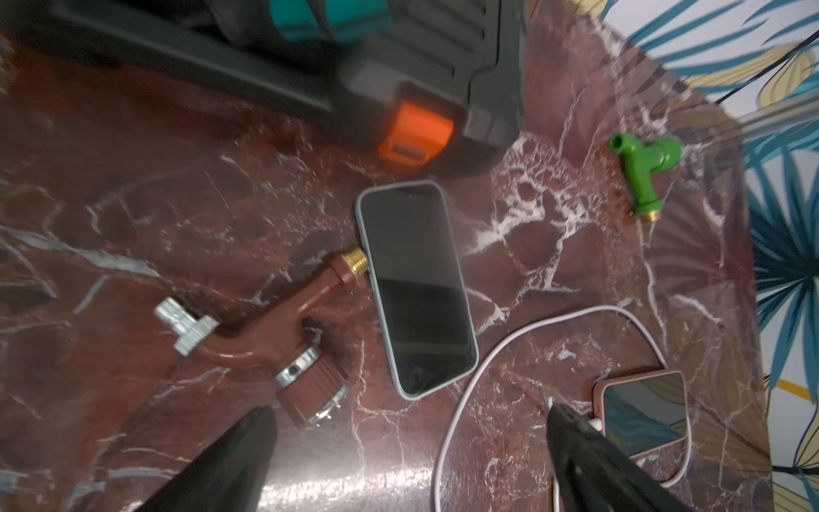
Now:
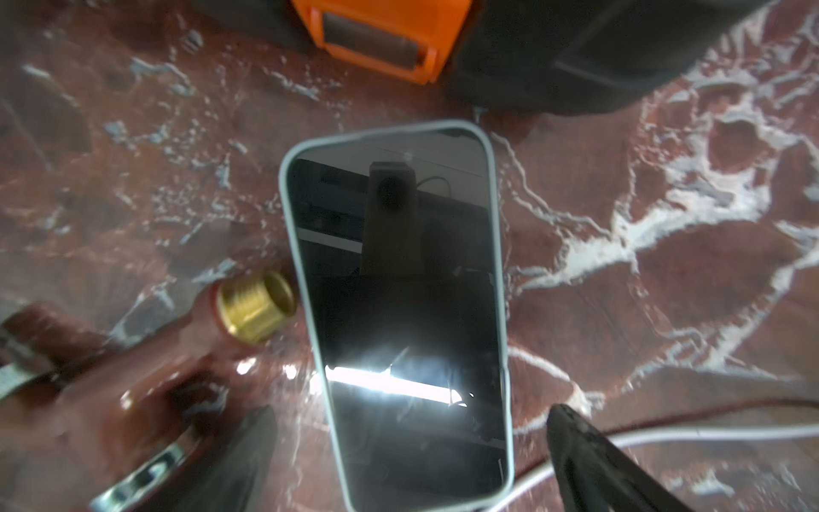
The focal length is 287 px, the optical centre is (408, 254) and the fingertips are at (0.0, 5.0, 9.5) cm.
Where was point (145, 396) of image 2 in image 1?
[294, 320]
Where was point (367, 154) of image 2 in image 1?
[393, 194]
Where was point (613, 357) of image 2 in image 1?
[507, 287]
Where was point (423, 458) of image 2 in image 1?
[436, 352]
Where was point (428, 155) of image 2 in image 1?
[418, 194]
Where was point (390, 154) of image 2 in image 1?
[404, 195]
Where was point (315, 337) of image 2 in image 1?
[377, 285]
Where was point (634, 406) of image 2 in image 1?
[522, 312]
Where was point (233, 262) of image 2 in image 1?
[325, 252]
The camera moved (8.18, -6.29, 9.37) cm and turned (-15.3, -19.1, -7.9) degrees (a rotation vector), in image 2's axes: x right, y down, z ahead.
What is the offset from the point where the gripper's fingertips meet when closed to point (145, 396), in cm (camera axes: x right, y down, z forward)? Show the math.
In image 1: (294, 320)
Lens distortion: small
Corrected for the turn = (294, 320) rotated by (15.3, 19.1, 7.9) degrees = (394, 231)
Disparity in x = 394 − 145 = 249 px
Pixels from centre = 394 − 408 = -14 px
Depth = (focal length × move right − pixels from centre × move ahead) ÷ disparity = (287 × 8.18 − (-14) × 9.37) ÷ 249 = (2347.66 − (-131.18)) ÷ 249 = 2478.84 ÷ 249 = 10.0 cm
Right of the camera ≈ -9.2 cm
Down from the camera ≈ 4.6 cm
Offset = (right, down, depth) − fingertips = (-9.2, 4.6, 10.0) − (0.0, 5.0, 9.5) = (-9.2, -0.4, 0.5) cm
Would closing now pinch that exact spot? no
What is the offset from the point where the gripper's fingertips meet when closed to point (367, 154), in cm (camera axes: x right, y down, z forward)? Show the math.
In image 1: (393, 194)
Lens distortion: small
Corrected for the turn = (393, 194) rotated by (15.3, 19.1, 7.9) degrees = (511, 107)
Disparity in x = 511 − 367 = 144 px
Pixels from centre = 511 − 408 = 103 px
Depth = (focal length × move right − pixels from centre × move ahead) ÷ disparity = (287 × 8.18 − 103 × 9.37) ÷ 144 = (2347.66 − 965.11) ÷ 144 = 1382.55 ÷ 144 = 9.6 cm
Right of the camera ≈ -1.4 cm
Down from the camera ≈ -3.1 cm
Offset = (right, down, depth) − fingertips = (-1.4, -3.1, 9.6) − (0.0, 5.0, 9.5) = (-1.4, -8.1, 0.1) cm
Would closing now pinch that exact spot? no
